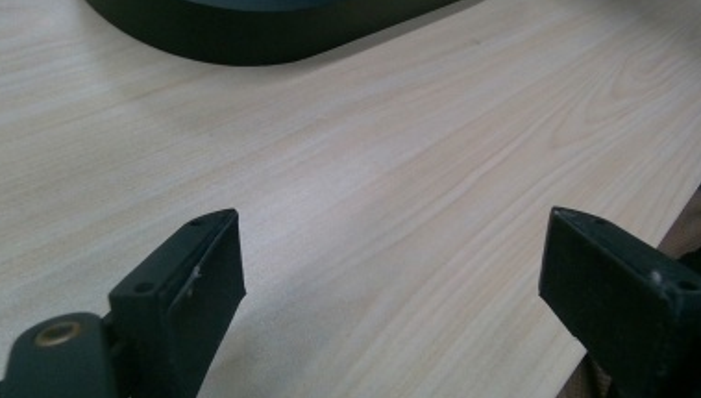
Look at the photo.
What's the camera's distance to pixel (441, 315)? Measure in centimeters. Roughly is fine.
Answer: It's about 15 cm away.
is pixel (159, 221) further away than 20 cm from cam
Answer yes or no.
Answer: no
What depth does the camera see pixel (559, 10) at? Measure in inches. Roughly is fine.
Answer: Close to 12 in.
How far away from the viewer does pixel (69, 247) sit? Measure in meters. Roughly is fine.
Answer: 0.13 m, roughly.
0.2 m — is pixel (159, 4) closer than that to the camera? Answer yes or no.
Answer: yes
